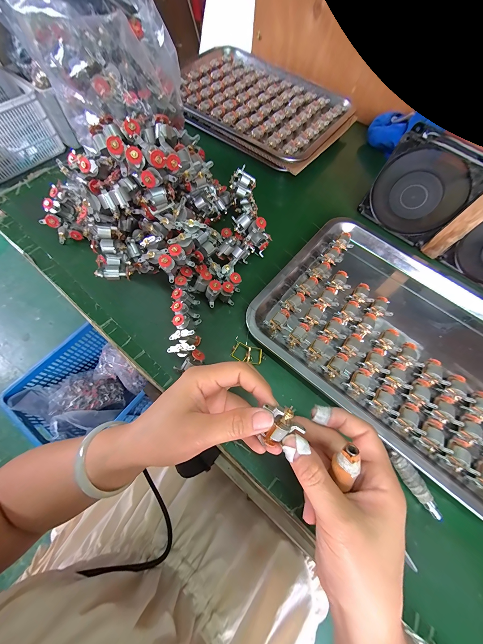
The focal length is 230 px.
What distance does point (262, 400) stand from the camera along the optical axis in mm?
175

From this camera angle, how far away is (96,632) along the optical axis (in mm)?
155

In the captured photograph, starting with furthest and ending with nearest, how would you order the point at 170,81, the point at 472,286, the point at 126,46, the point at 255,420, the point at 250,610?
1. the point at 472,286
2. the point at 250,610
3. the point at 170,81
4. the point at 126,46
5. the point at 255,420

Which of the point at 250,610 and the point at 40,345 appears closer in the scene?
the point at 250,610

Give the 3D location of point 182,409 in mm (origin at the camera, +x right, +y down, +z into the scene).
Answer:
(-42, 63, 168)

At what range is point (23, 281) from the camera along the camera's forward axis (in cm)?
117.8

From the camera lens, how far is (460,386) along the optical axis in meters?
0.273

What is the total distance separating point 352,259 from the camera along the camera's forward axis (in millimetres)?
492

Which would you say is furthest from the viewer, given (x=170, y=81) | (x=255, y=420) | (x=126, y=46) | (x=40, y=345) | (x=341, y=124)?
(x=40, y=345)

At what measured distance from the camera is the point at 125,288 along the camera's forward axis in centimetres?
31.0

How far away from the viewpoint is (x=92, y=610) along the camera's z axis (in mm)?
162

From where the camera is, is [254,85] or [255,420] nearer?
[255,420]

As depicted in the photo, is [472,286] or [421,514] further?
[472,286]

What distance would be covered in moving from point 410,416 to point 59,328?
50.12 inches

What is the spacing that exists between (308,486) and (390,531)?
51 mm

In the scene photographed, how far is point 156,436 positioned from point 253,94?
2.015ft

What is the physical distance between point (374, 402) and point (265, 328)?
151mm

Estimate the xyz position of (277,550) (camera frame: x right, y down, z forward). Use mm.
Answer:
(59, 372, 380)

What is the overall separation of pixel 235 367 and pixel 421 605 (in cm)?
26.6

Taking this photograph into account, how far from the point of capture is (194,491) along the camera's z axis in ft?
1.260

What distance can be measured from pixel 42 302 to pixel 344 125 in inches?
54.05

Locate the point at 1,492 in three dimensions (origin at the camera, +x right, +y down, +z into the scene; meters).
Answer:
(-0.221, 0.157, 0.215)

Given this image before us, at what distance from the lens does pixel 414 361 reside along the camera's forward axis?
28.2 cm
